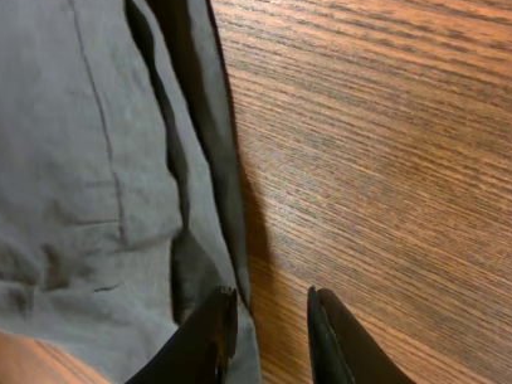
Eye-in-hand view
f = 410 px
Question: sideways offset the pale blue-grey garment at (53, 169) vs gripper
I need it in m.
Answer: It comes to 0.10 meters left.

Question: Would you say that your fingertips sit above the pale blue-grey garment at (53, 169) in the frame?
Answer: No.

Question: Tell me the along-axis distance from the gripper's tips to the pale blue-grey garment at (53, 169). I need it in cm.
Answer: 10 centimeters ahead.

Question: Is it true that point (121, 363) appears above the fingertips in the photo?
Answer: No.

